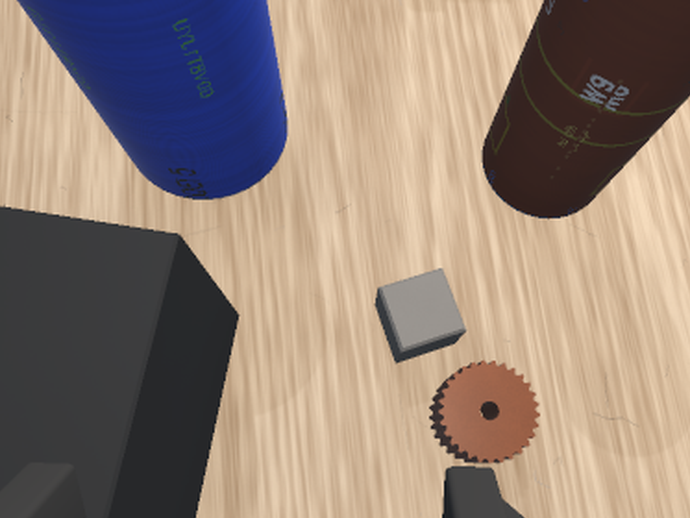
Query: what is distance of the gear near (500, 406) to the camera
Measure in centimeters.
Result: approximately 18.0 centimeters
Query: what is distance of the can near (147, 15) to the camera
Measure in centimeters.
Result: approximately 14.4 centimeters
Query: what is distance of the cube near (418, 315) to the camera
Measure in centimeters.
Result: approximately 19.1 centimeters
Query: what is distance of the spot at pixel (337, 446) to the camera
Measure in centimeters.
Result: approximately 19.8 centimeters
Query: what is distance of the spot at pixel (515, 278) to the camera
Measure in centimeters.
Result: approximately 22.2 centimeters
Query: what is distance of the spot at pixel (528, 407) to the camera
Measure in centimeters.
Result: approximately 18.0 centimeters
